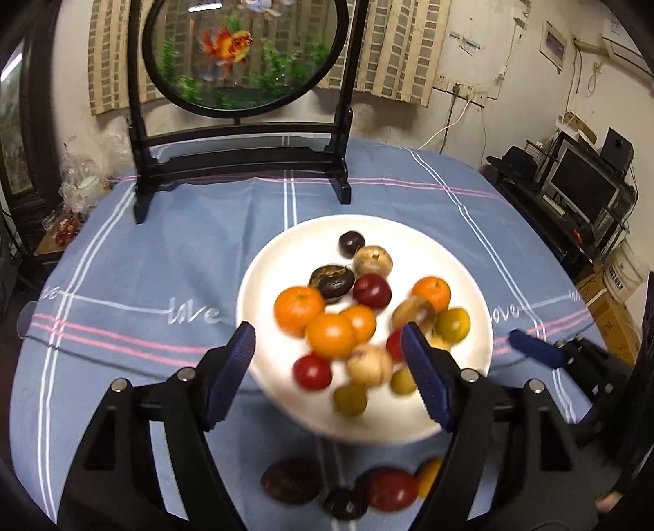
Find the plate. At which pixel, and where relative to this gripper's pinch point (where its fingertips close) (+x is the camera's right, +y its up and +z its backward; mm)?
(462, 272), offset (162, 19, -138)

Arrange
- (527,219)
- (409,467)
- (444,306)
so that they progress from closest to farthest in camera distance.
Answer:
1. (409,467)
2. (444,306)
3. (527,219)

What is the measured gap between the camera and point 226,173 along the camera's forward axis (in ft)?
1.24

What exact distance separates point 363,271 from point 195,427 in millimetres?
223

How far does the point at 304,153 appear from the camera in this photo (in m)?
0.40

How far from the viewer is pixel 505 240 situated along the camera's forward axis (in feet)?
1.22

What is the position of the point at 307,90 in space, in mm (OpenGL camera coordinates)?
(-30, 254, -315)

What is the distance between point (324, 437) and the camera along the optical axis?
0.16 metres

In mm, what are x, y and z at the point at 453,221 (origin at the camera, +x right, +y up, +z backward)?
(214, 63, -383)

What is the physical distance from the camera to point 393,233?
307 mm

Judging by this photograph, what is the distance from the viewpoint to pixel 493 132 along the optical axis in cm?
100.1

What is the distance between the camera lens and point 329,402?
17.7 cm

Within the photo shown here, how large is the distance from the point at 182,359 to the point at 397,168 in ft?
1.63

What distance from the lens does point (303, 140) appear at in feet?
1.74

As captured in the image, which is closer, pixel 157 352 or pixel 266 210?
pixel 157 352

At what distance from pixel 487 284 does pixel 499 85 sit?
1243mm

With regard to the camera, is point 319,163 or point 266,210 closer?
point 266,210

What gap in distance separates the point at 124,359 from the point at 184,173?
0.31 m
